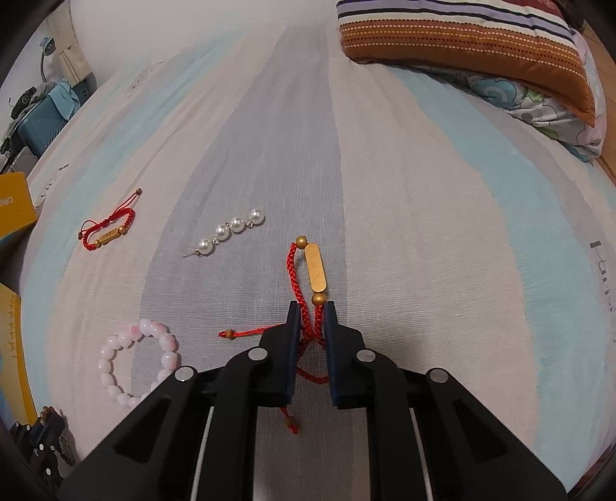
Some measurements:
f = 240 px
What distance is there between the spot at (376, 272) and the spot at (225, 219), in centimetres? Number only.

11.8

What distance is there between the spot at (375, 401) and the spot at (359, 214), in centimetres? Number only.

14.0

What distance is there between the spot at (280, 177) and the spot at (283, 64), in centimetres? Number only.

41.6

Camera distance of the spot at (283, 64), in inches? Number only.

16.1

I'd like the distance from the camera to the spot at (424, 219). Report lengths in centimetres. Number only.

17.1

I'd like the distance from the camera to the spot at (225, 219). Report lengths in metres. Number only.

0.175

